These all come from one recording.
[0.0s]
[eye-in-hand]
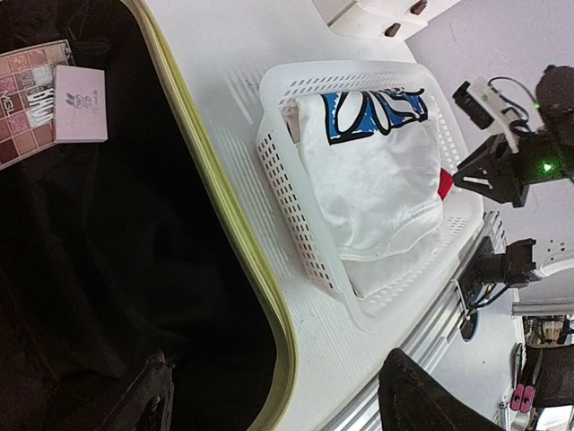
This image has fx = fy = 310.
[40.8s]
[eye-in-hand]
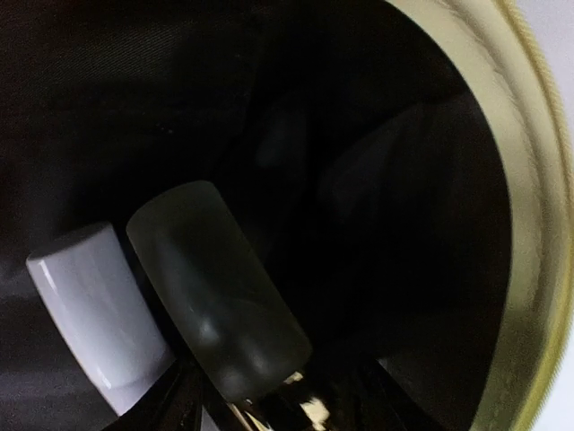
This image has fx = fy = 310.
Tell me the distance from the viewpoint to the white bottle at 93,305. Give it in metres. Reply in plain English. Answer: Looking through the camera, the white bottle at 93,305 is about 0.075 meters away.
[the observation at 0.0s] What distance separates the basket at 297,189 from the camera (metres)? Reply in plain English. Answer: Measured from the camera, the basket at 297,189 is 0.244 meters away.
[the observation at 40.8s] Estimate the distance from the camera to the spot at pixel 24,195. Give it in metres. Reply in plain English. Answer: The spot at pixel 24,195 sits 0.079 meters from the camera.
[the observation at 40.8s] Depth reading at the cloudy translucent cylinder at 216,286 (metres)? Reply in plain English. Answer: Judging by eye, the cloudy translucent cylinder at 216,286 is 0.082 meters from the camera.
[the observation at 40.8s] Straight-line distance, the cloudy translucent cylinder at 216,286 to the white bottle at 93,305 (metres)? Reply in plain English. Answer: The estimated distance from the white bottle at 93,305 to the cloudy translucent cylinder at 216,286 is 0.038 meters.
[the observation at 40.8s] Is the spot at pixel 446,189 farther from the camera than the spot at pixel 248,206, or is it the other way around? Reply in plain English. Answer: Of the spot at pixel 446,189 and the spot at pixel 248,206, the one sitting further away is the spot at pixel 248,206.
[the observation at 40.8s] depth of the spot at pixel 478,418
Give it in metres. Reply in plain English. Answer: Along the camera's viewing axis, the spot at pixel 478,418 is 0.077 meters out.
